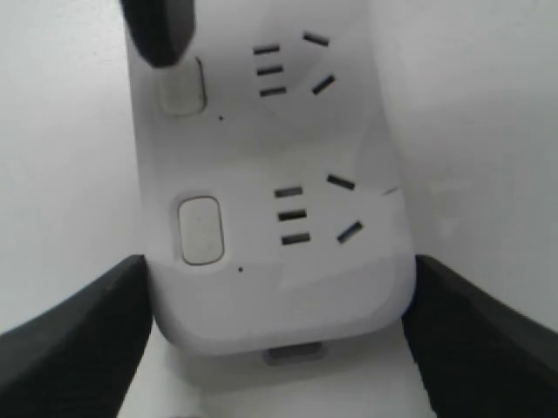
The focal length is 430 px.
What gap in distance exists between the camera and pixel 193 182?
113 millimetres

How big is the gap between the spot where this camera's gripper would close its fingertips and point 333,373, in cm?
3.3

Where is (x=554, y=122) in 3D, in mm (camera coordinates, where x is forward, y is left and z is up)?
(146, -93, 23)

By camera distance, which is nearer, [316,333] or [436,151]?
[316,333]

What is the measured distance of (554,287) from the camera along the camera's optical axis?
0.136 metres

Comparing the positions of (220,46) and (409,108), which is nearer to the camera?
(220,46)

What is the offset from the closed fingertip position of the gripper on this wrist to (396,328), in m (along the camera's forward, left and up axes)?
(0.016, -0.036, -0.012)

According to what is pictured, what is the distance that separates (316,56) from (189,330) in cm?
7.9

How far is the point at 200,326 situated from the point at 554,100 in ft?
0.449

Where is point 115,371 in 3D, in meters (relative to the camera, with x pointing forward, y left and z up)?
(0.099, 0.037, -0.042)

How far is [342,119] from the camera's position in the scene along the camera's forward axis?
114mm

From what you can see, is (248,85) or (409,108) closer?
(248,85)

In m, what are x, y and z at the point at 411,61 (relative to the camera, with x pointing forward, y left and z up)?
(0.154, -0.048, 0.046)

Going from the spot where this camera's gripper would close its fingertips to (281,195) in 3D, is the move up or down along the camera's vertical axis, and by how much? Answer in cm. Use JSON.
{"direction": "up", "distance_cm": 3.0}

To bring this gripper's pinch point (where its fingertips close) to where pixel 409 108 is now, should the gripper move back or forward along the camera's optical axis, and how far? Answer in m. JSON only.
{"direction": "forward", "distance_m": 0.031}

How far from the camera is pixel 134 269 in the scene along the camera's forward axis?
10.8 centimetres

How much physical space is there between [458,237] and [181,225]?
8.9 centimetres

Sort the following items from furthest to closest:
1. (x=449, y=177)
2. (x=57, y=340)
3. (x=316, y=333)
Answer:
(x=449, y=177), (x=316, y=333), (x=57, y=340)

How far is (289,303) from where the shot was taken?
0.346 feet

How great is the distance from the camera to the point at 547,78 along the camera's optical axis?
14.9 cm

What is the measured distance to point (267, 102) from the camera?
0.115 metres

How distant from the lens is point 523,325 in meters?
0.081

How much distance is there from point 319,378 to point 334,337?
0.119ft

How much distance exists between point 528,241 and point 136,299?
0.396 ft

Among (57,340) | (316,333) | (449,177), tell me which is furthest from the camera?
(449,177)

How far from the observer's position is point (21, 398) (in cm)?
6.2

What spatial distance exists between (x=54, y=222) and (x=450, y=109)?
142 millimetres
